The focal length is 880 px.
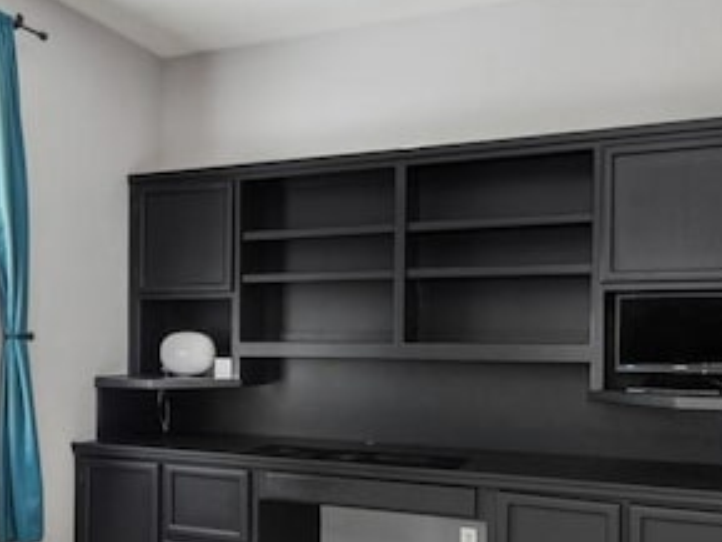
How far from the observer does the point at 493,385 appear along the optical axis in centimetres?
409

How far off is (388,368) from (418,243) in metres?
0.61

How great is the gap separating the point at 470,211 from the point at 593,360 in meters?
0.91

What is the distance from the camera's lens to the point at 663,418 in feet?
12.6

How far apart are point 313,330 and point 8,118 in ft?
5.75

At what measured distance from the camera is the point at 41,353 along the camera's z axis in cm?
369

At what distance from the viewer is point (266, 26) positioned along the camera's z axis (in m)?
4.42

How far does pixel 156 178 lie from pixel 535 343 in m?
1.96

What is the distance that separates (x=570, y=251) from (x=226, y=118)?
187 cm

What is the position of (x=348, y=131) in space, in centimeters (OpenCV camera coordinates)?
(-8, -67, 443)

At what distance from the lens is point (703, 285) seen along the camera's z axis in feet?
11.5

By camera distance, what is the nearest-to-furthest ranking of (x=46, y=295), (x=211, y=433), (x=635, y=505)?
(x=635, y=505) → (x=46, y=295) → (x=211, y=433)

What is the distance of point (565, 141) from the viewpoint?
372 centimetres

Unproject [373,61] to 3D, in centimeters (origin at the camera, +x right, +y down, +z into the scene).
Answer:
(4, -100, 443)

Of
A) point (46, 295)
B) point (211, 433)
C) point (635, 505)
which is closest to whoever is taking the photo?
point (635, 505)

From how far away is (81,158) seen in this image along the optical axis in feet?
13.3

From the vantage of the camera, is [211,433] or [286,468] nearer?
[286,468]

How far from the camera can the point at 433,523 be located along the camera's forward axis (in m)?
4.14

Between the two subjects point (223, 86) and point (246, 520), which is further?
point (223, 86)

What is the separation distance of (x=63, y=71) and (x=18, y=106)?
457 millimetres

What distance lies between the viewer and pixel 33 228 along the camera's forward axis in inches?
145

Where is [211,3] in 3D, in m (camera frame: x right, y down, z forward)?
(-0.70, -1.21, 4.10)

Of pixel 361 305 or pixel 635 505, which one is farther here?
pixel 361 305
